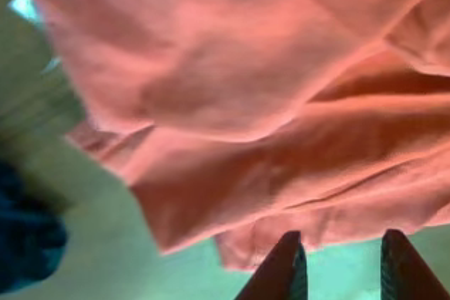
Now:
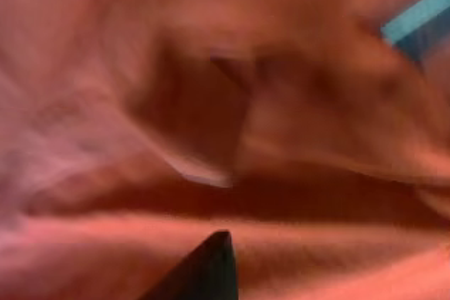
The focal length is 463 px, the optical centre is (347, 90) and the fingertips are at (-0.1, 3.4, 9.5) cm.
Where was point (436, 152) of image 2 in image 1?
out of view
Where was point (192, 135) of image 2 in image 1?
[430, 51]
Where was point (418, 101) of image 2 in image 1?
out of view
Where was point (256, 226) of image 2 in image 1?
out of view
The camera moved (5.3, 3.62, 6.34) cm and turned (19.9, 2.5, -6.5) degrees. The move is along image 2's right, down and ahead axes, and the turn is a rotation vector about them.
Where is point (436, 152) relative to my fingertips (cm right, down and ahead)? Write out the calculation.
In image 1: out of view, so can't triangulate
Depth by eye ≈ 10.6 cm
Right of the camera = (x - centre x) * depth / focal length = (436 - 347) * 10.6 / 463 = 2.0 cm
Down from the camera = (y - centre y) * depth / focal length = (152 - 90) * 10.6 / 463 = 1.4 cm
From the fingertips = (right, down, depth) - fingertips = (2.0, 1.4, 10.6) - (-0.1, 3.4, 9.5) = (2.1, -2.0, 1.1) cm
If I closed now, would that point be between the fingertips? no
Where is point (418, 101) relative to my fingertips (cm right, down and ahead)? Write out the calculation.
In image 1: out of view, so can't triangulate
Depth by eye ≈ 10.3 cm
Right of the camera = (x - centre x) * depth / focal length = (418 - 347) * 10.3 / 463 = 1.6 cm
Down from the camera = (y - centre y) * depth / focal length = (101 - 90) * 10.3 / 463 = 0.2 cm
From the fingertips = (right, down, depth) - fingertips = (1.6, 0.2, 10.3) - (-0.1, 3.4, 9.5) = (1.7, -3.2, 0.8) cm
If I closed now, would that point be between the fingertips? no
